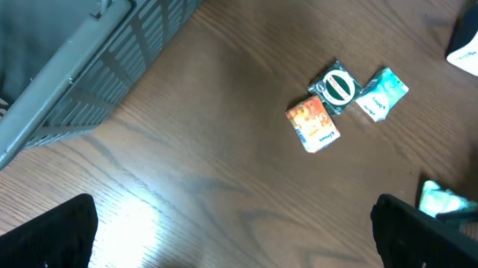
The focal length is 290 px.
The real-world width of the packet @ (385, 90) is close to 5 cm.
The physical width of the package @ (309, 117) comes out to 5 cm.
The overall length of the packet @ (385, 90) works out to 8 cm.
